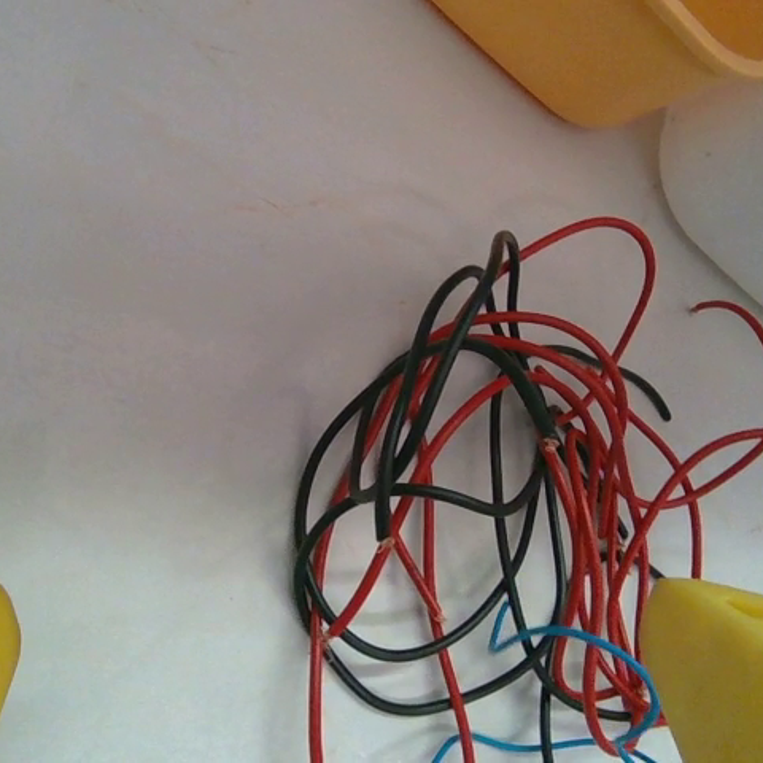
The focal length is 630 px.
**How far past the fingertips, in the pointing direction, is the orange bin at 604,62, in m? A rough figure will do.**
Around 0.17 metres

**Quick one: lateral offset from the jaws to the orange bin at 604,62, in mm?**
95 millimetres right

